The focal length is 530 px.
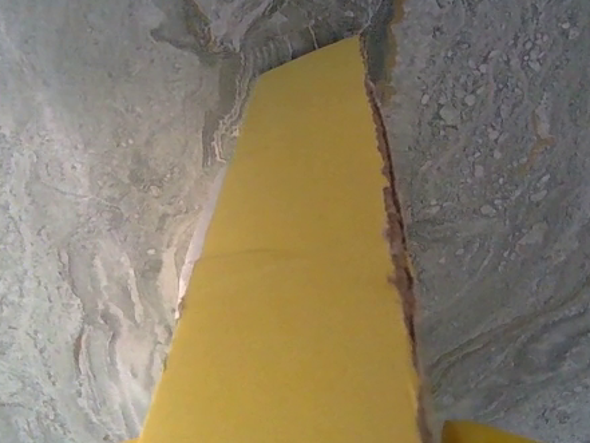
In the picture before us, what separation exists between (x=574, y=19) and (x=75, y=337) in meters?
0.20

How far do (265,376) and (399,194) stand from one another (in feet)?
0.37

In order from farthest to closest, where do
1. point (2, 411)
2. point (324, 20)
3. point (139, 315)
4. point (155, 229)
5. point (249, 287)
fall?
point (2, 411)
point (139, 315)
point (155, 229)
point (324, 20)
point (249, 287)

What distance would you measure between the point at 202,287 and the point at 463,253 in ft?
0.41

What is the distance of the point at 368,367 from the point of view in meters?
0.07

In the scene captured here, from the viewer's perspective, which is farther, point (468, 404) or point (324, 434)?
point (468, 404)

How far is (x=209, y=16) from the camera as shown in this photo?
0.463 ft

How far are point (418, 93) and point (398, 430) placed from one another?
114 mm

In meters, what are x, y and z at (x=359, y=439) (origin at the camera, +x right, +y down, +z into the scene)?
(0.007, 0.025, 0.060)

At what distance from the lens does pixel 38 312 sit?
19.7cm

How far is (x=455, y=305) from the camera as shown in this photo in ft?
0.65

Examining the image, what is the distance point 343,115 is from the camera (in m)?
0.12

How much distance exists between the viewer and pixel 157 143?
161mm

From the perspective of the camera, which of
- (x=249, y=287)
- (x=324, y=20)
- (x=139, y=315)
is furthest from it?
(x=139, y=315)

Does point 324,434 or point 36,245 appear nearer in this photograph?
point 324,434

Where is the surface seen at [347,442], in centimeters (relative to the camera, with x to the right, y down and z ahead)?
(0.6, 2.6, 6.0)

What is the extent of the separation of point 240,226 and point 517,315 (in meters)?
0.15

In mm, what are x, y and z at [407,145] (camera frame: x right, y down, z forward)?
(35, -24, 162)

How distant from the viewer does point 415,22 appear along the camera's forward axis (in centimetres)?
14.2

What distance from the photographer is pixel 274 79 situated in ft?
0.46

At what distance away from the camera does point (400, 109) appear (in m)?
0.16

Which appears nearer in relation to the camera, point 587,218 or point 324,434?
point 324,434

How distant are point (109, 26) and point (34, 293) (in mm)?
103
